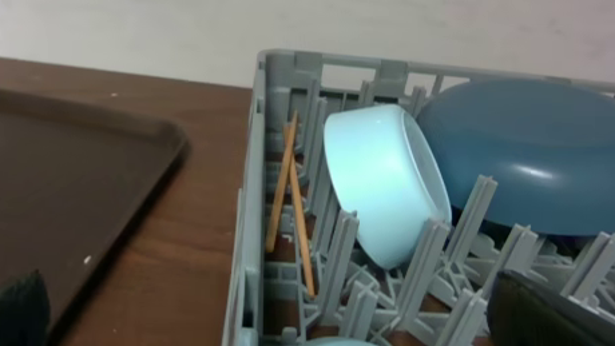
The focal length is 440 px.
Q: Is the distance from the camera to the point at (304, 154) smaller than the distance from the camera to the point at (143, 18)? True or false?
A: true
Q: Is the distance from the camera to the point at (391, 298) smaller than the distance from the camera to the point at (68, 321)? True or false?
A: false
Q: Distance of the point at (431, 174) from the lens? Tell me briefly.
A: It's 302 millimeters away.
Q: Tell me the distance from the viewpoint to the point at (352, 290). Tell me briefly.
A: Estimated at 271 millimeters.
